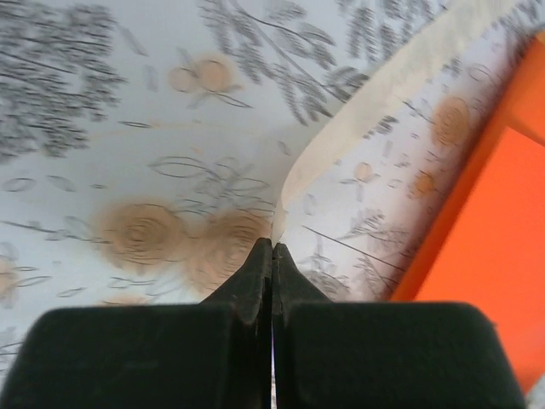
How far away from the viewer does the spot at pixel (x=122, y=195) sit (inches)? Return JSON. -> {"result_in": 4.9}
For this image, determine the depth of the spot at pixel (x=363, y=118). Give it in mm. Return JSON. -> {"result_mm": 161}
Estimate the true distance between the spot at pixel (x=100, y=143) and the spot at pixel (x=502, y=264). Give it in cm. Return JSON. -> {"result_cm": 24.5}
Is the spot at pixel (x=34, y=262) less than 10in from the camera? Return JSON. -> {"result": true}
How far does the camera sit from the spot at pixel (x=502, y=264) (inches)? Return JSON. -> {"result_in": 8.6}
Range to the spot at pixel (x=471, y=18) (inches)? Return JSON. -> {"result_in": 6.7}
